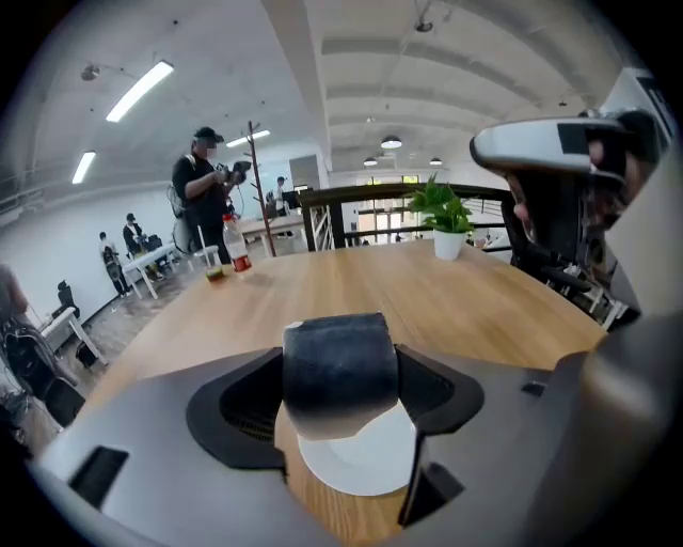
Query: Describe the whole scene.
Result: A robot gripper holds a dark, rounded object above a white plate on a wooden table, with a bottle and a potted green plant farther back. Behind the table is a bright, open room with a dark railing, white tables and ceiling lights. Several people are standing in the background, including one in a black cap and dark clothes holding a device.
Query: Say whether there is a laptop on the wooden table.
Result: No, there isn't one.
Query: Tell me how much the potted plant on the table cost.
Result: Can't tell from the photo.
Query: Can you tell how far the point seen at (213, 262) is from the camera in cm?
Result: Somewhere near 52.0 cm.
